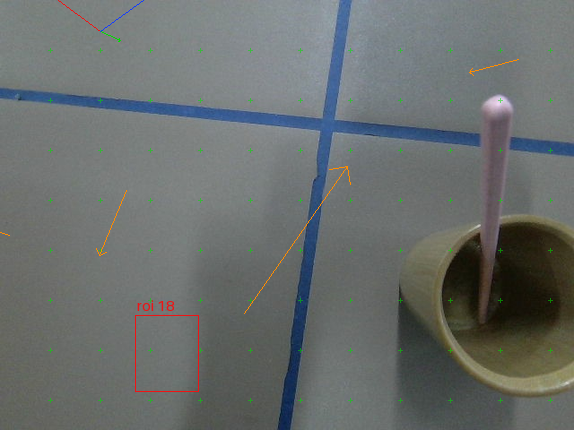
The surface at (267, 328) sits 33 centimetres from the camera.
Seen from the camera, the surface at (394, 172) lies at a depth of 33 centimetres.
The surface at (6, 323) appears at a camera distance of 36 centimetres.
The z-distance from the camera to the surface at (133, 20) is 37 centimetres.
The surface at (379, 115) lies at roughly 33 centimetres from the camera.
